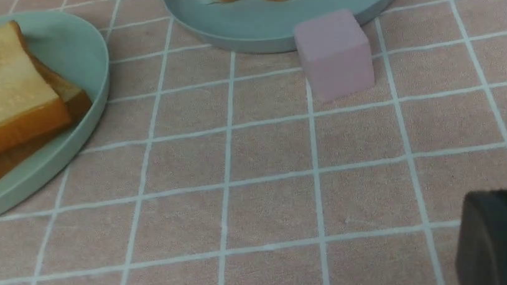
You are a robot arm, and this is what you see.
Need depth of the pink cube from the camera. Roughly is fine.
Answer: 12 inches
